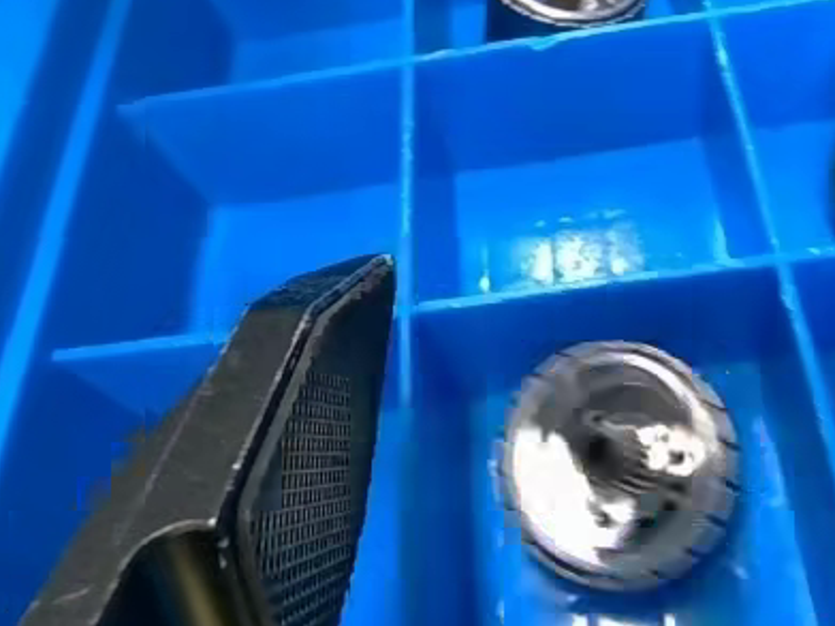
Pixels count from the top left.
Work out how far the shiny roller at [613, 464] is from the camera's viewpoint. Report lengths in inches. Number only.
4.7

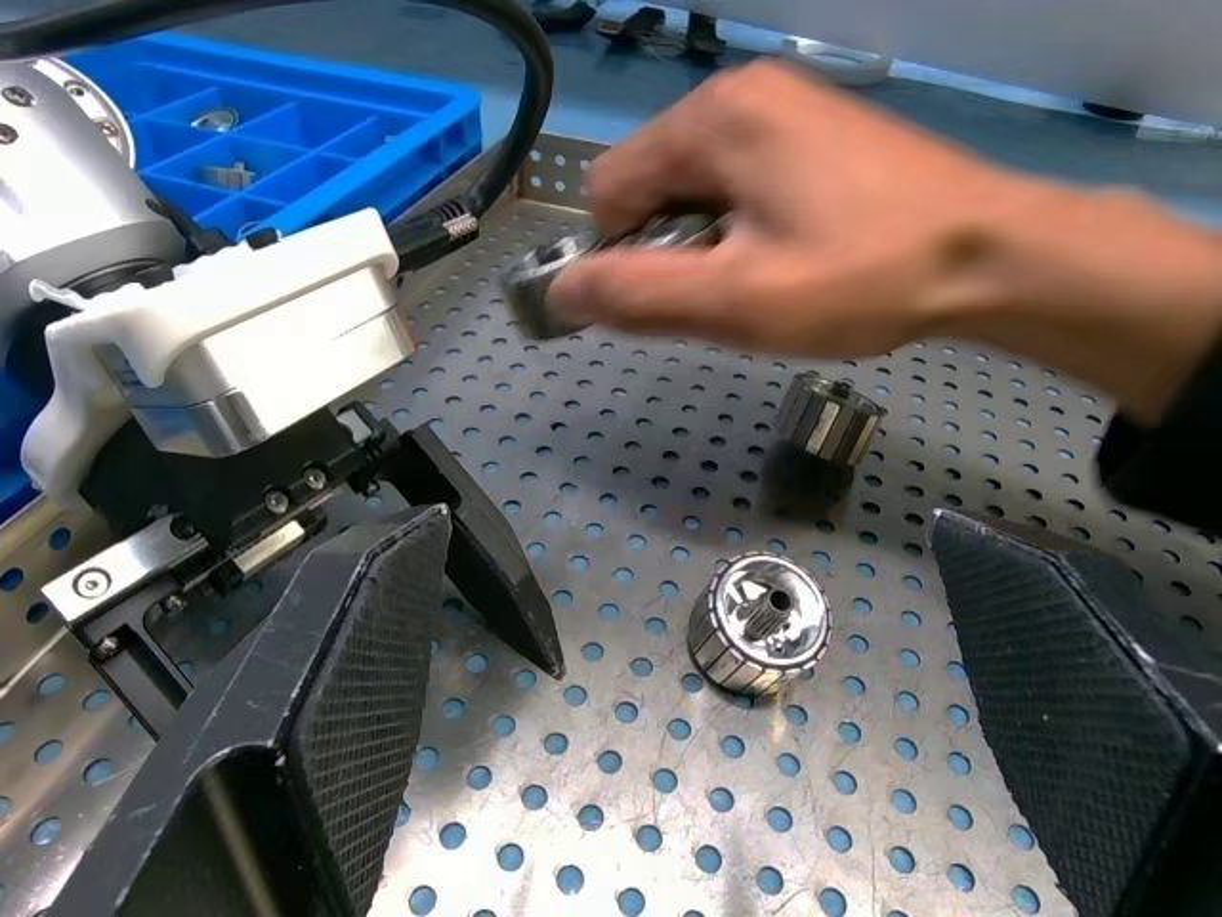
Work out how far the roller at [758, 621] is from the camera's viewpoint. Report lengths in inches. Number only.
8.0

